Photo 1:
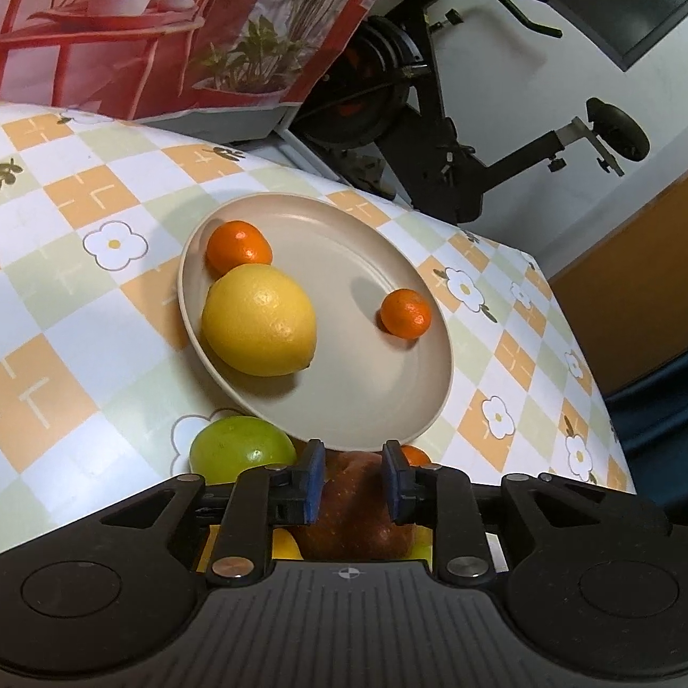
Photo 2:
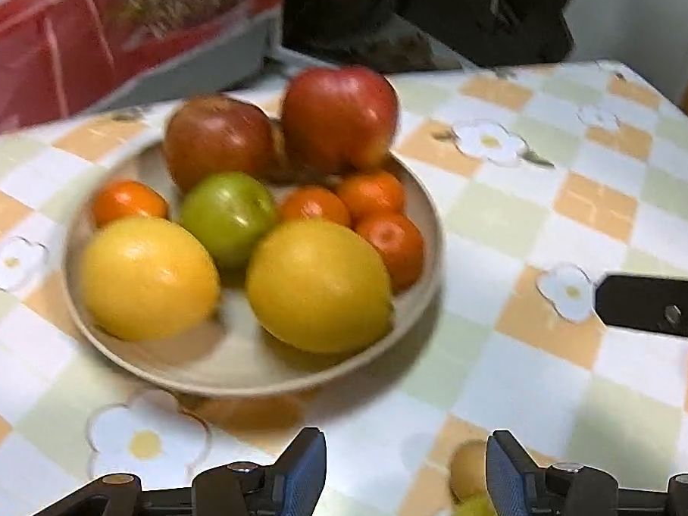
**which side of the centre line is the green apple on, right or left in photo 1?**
left

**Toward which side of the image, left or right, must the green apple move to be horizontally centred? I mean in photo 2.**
right

